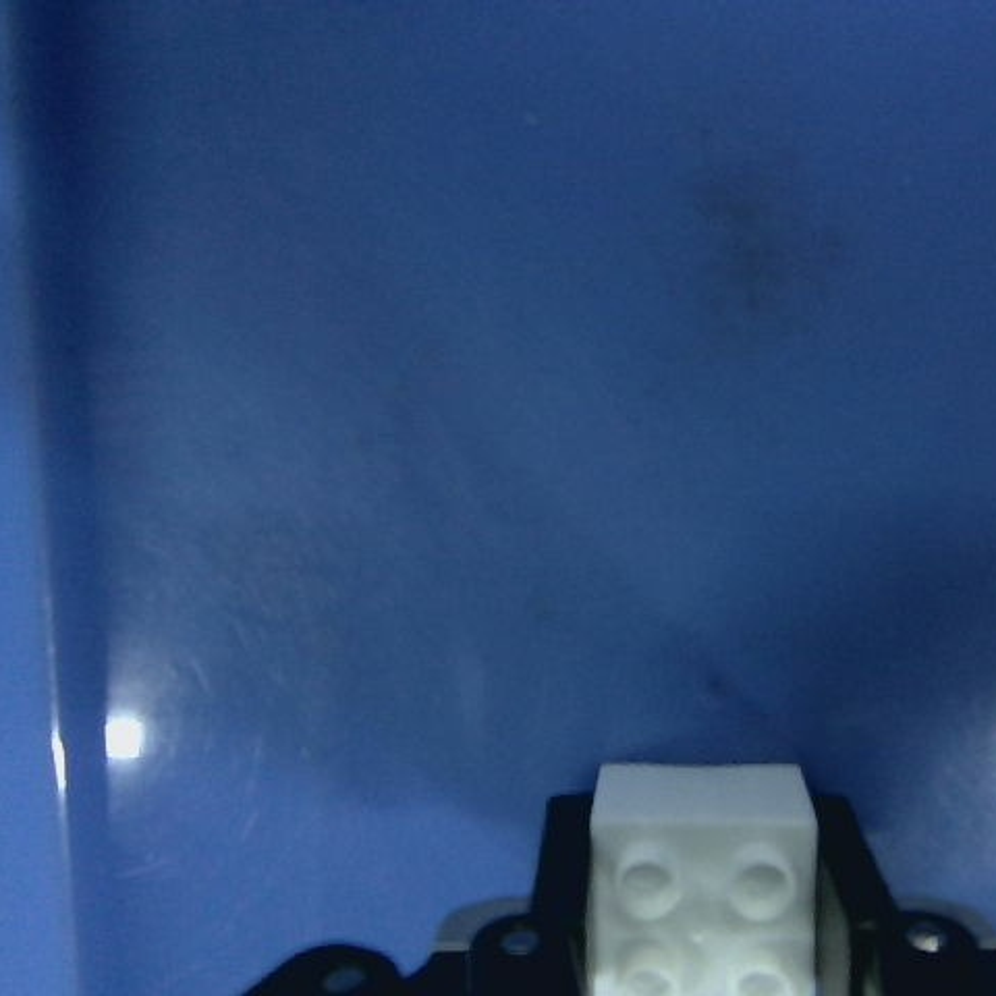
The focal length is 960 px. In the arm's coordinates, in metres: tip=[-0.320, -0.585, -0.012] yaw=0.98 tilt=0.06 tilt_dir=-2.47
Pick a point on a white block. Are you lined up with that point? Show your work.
White block: at (704, 872)
Where the gripper would land: (706, 847)
Error right in the image: about 0.000 m
Error up in the image: about 0.009 m (measured parallel to the ground, though from here the point appears below the landing spot)
Image right, in the arm's axes = (cos(yaw), sin(yaw)) = (cos(0.98), sin(0.98)) = (0.557, 0.830)
Image up, in the arm's axes = (-sin(yaw), cos(yaw)) = (-0.830, 0.557)
Move = error right * image right + error up * image up = 0.000 * (0.557, 0.830) + 0.009 * (-0.830, 0.557) = (-0.007, 0.005) m
Goal = tip + move = (-0.320, -0.585) + (-0.007, 0.005) = (-0.327, -0.580) m
Distance to move = sqrt((-0.007)^2 + 0.005^2) = 0.009 m
Lined up (within 0.02 m)? 0.009 < 0.02, so yes
